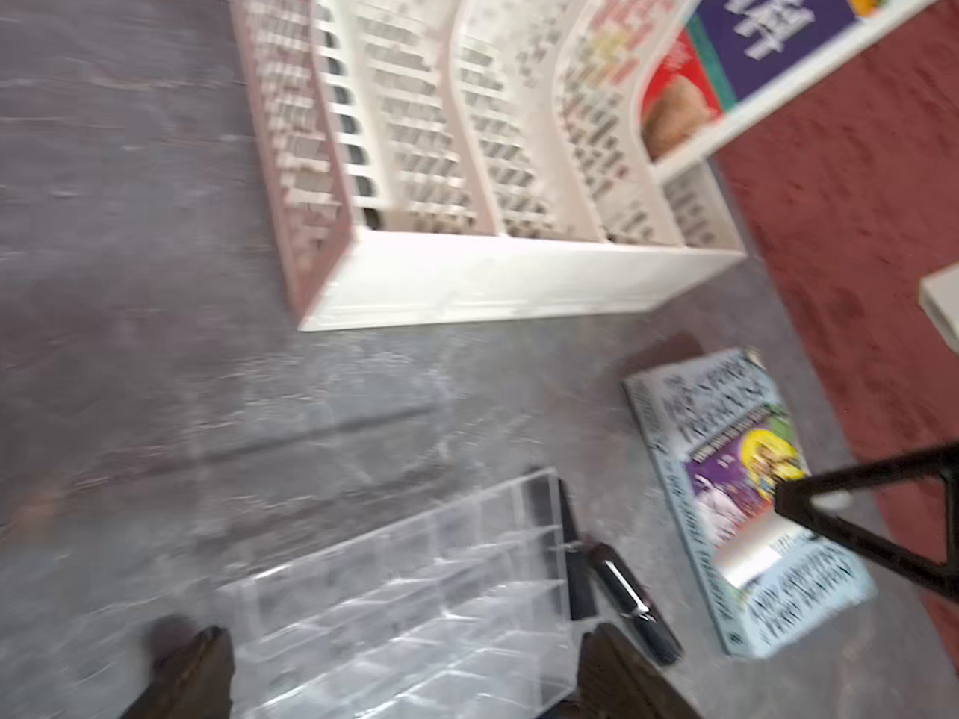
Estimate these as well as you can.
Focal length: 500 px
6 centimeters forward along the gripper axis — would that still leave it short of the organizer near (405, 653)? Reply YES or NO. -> YES
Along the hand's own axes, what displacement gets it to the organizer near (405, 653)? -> left: 0.1 centimeters, down: 14.4 centimeters and forward: 10.0 centimeters
